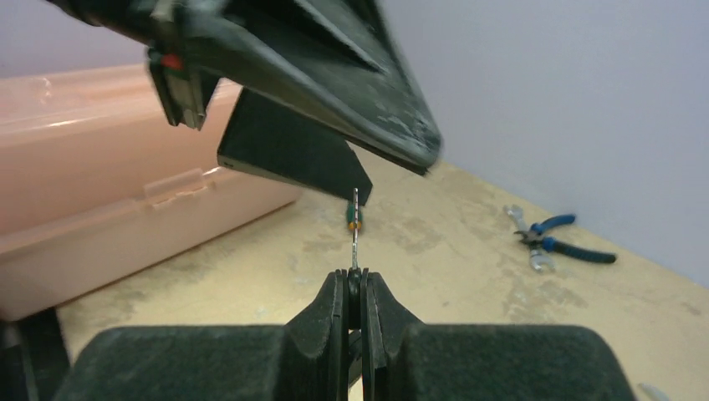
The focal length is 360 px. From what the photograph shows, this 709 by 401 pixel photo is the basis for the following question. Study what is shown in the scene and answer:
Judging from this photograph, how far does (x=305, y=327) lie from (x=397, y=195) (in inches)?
23.73

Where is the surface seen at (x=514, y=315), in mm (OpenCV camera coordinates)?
(196, 141, 462)

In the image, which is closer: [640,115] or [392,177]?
[640,115]

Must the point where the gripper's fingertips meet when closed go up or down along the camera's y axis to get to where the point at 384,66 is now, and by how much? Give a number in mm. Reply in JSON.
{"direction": "up", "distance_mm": 72}

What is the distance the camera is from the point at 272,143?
17.5 centimetres

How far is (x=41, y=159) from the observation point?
1.128 feet

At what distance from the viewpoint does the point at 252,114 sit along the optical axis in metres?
0.17

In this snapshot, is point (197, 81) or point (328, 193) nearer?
point (197, 81)

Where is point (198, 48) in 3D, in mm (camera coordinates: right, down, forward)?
(-43, -41, 95)

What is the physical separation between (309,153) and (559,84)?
0.57 meters

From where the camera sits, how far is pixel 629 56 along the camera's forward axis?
0.52 m

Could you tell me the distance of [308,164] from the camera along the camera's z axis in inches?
7.07

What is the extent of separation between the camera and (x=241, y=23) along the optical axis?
0.337 ft

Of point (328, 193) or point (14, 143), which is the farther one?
point (14, 143)

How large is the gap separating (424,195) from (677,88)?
0.40 m

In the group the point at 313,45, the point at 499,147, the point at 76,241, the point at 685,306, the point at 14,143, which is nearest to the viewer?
the point at 313,45

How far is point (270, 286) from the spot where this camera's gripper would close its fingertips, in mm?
354

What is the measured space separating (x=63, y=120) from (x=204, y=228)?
0.21m

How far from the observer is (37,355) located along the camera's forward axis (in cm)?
37.2

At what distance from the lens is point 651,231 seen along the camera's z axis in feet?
1.85

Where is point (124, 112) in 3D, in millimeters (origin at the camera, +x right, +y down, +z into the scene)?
(-252, -99, 382)

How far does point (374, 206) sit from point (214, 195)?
271mm

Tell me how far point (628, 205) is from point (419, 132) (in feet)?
2.01

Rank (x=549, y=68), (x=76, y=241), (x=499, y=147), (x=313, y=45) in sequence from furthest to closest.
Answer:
(x=499, y=147), (x=549, y=68), (x=76, y=241), (x=313, y=45)

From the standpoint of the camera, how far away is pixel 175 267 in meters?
0.49

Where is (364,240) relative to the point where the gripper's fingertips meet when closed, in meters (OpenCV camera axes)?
(0.006, 0.028, 0.416)

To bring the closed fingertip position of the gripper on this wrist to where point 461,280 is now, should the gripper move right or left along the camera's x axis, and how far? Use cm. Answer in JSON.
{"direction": "right", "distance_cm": 14.3}
